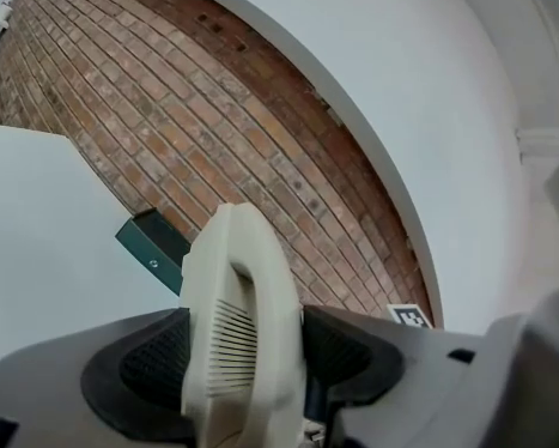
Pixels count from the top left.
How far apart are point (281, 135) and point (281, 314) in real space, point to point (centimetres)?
54.6

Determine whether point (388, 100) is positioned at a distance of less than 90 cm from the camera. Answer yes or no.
Yes

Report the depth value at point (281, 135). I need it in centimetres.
52.6

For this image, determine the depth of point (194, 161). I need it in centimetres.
48.0

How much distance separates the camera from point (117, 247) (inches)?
13.1

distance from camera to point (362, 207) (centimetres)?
64.8

